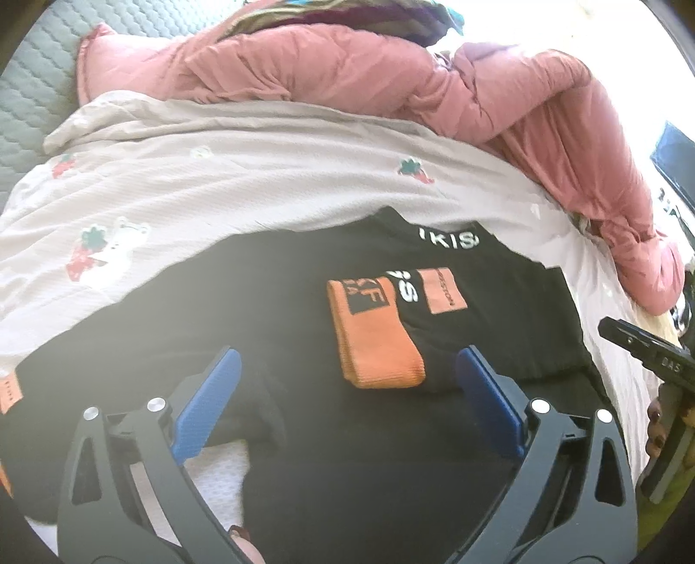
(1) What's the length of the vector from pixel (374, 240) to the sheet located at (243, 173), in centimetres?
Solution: ~17.0 cm
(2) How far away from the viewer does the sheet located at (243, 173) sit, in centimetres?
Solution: ~27.7 cm
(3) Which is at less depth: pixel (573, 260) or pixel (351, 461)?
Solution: pixel (351, 461)
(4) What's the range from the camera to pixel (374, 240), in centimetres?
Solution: ~25.3 cm
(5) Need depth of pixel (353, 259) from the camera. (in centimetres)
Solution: ~23.1 cm
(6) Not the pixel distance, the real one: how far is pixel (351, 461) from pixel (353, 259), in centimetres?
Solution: ~16.0 cm
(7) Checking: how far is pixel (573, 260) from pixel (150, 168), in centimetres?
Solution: ~69.1 cm
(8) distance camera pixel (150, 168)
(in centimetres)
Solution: ~24.7 cm
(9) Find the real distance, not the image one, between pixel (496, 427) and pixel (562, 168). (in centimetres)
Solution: ~64.7 cm
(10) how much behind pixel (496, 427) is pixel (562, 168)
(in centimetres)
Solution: ~35.9 cm
